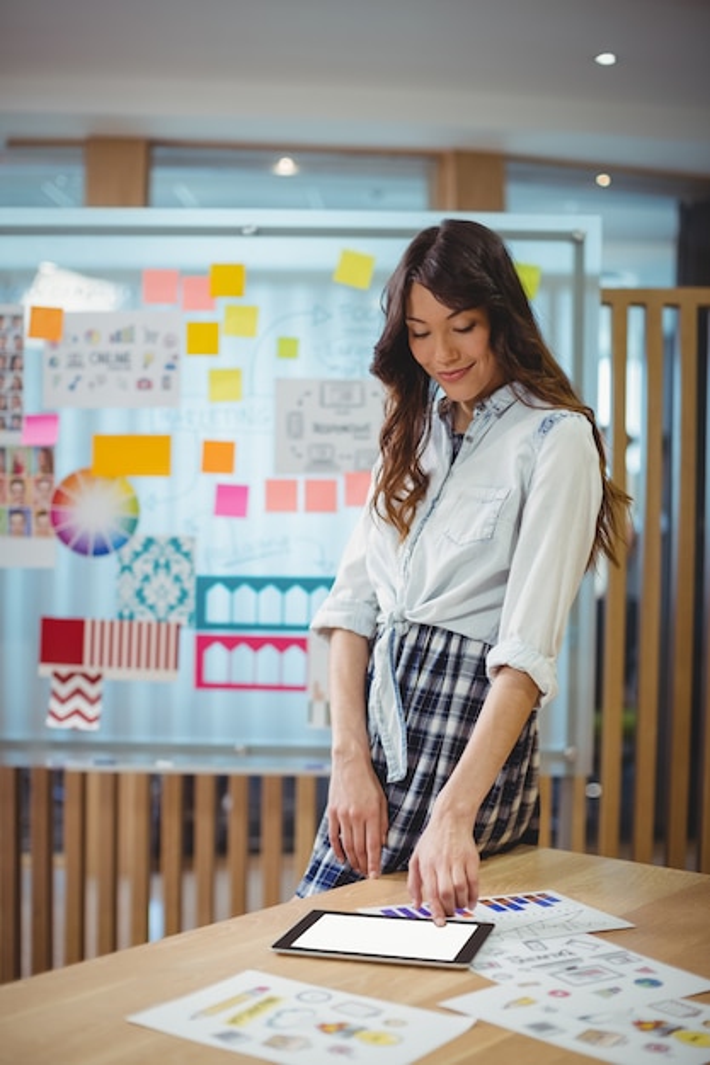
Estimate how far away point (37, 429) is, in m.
3.119
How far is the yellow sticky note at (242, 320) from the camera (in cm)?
310.2
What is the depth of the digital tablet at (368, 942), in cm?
120.1
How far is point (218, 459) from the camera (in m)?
3.088
